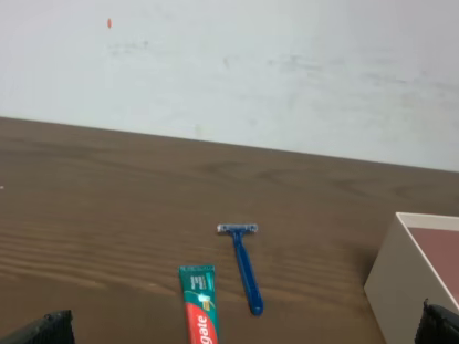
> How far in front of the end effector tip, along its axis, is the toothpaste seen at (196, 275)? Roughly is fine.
19 centimeters.
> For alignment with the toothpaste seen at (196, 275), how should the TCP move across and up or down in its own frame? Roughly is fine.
Left: 4 centimeters; down: 13 centimeters.
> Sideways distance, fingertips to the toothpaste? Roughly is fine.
Left: 4 centimeters.
